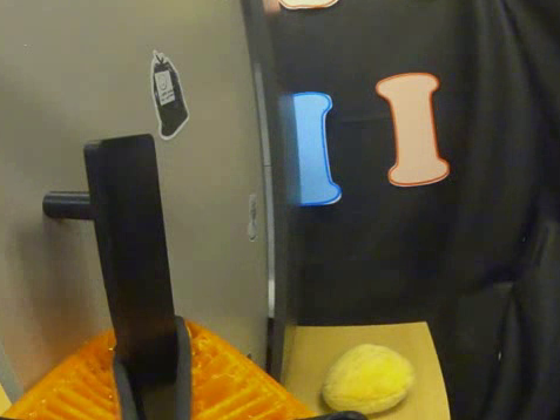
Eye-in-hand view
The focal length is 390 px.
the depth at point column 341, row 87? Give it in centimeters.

92.0

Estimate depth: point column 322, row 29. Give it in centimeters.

89.7

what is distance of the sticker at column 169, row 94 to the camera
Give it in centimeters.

18.4

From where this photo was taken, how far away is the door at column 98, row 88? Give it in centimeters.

12.6

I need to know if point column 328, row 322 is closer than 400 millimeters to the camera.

No.

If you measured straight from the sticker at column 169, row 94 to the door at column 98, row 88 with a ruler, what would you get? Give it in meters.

0.062

